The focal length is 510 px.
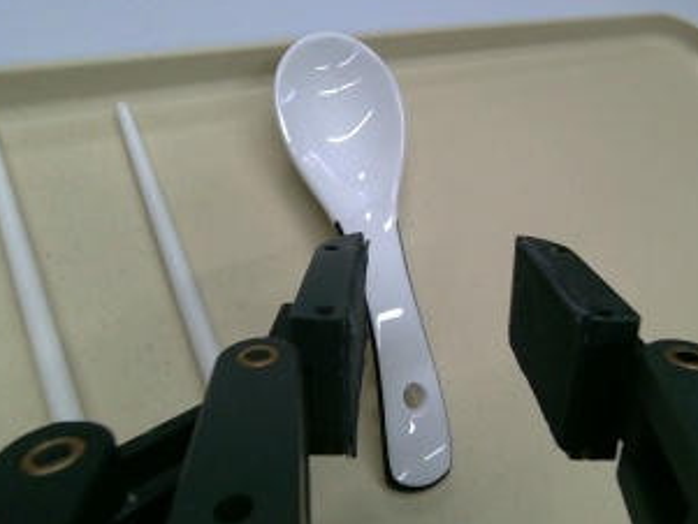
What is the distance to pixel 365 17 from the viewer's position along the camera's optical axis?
22.2 cm

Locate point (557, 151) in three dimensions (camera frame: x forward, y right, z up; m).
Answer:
(0.199, 0.085, 0.045)

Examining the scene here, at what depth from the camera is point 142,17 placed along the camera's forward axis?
7.32 inches

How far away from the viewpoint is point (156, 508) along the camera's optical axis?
2.43 inches

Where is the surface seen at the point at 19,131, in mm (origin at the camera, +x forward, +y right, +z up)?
(142, -88, 35)

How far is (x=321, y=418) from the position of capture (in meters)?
0.076

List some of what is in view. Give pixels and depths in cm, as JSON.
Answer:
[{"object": "white spoon", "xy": [362, 212], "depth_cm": 15.3}]

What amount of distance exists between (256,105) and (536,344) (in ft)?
0.408

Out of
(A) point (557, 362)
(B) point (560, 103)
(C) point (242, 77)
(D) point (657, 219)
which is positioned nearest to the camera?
(A) point (557, 362)

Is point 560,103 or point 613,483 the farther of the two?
point 560,103

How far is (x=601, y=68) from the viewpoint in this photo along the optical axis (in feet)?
0.802

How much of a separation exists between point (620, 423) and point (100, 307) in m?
0.112

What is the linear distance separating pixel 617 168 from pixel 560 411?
16.5 cm

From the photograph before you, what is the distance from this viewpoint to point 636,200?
7.71 inches

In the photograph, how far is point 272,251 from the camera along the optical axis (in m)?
0.142

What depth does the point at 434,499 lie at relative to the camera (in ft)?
0.386

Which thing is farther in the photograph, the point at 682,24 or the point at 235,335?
the point at 682,24

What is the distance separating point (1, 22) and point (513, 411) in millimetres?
197
